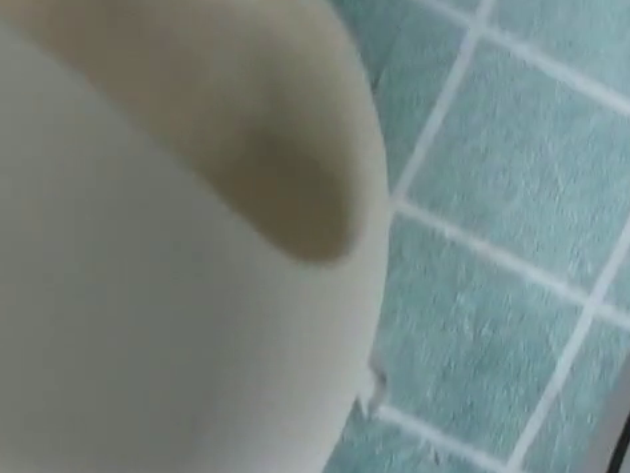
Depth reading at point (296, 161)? 9 in
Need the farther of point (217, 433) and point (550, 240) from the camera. point (550, 240)
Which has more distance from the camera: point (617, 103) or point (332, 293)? point (617, 103)
